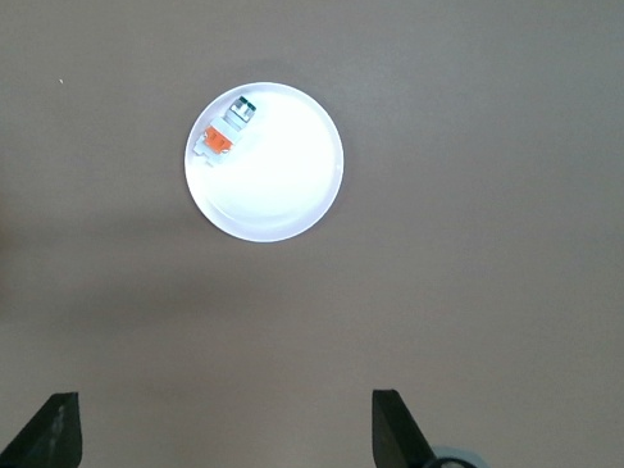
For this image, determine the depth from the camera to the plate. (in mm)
Around 596 millimeters.
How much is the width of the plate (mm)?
Around 186 millimeters.
